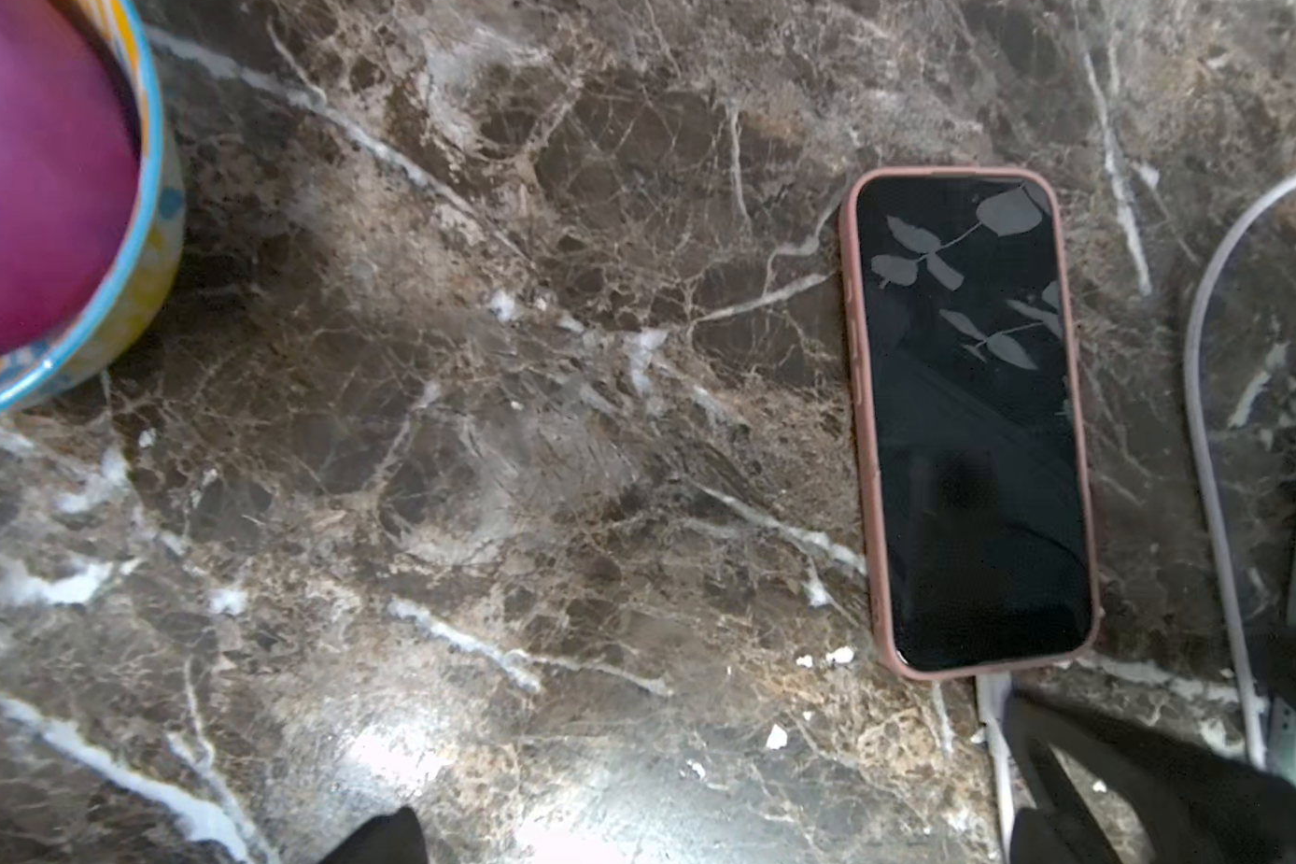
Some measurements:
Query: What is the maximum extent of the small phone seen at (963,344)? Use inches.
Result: about 5.9 inches
